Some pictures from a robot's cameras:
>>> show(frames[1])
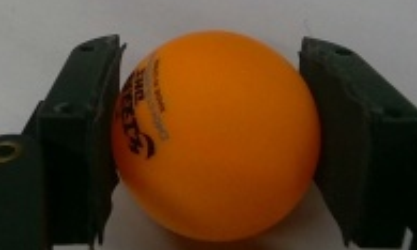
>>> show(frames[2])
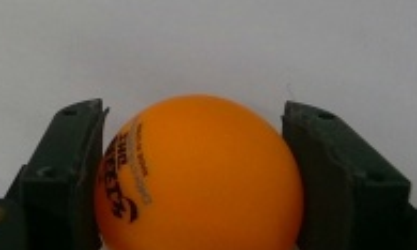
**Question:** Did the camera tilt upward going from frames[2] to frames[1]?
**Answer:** no

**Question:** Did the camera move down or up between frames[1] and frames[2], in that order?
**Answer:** up

